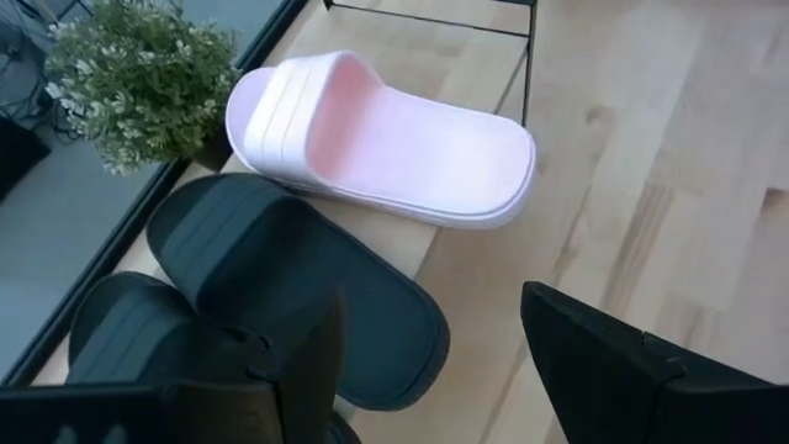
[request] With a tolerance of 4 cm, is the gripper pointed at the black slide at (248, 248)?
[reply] No.
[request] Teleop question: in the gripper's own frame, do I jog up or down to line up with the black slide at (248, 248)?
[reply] Down.
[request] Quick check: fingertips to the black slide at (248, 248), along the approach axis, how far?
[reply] 9.4 cm.
